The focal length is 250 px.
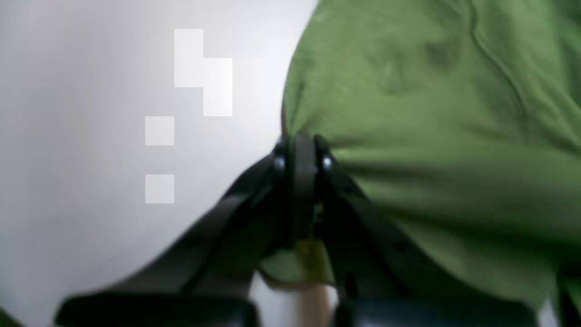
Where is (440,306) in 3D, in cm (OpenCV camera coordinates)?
(2.4, 2.3, 4.0)

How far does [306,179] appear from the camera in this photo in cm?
9.8

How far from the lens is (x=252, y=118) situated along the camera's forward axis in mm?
126

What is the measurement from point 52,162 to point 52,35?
0.201 ft

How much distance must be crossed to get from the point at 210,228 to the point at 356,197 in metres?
0.046

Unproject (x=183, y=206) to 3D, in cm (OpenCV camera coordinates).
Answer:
(-5.1, 1.8, 11.2)

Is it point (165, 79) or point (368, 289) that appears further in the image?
point (165, 79)

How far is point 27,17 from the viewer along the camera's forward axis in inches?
4.46

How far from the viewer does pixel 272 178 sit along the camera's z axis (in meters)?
0.093

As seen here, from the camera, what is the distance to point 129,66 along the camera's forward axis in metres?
0.123

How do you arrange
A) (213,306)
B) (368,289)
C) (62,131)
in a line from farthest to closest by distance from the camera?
(62,131), (368,289), (213,306)

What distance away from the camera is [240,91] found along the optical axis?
12.8 cm

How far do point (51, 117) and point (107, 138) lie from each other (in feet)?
0.085

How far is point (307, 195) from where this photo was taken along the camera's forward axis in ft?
0.326

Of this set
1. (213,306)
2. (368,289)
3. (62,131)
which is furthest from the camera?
(62,131)

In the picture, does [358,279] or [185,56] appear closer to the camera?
[358,279]

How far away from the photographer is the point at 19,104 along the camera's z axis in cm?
10.9

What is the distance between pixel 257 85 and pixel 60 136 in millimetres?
94

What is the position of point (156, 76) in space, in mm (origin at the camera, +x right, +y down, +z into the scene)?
(-70, -45, 124)

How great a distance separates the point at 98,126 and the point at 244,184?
85 mm

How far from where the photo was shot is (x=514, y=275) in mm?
132

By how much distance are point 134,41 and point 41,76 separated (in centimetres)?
4.4

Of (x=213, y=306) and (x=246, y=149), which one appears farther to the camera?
(x=246, y=149)
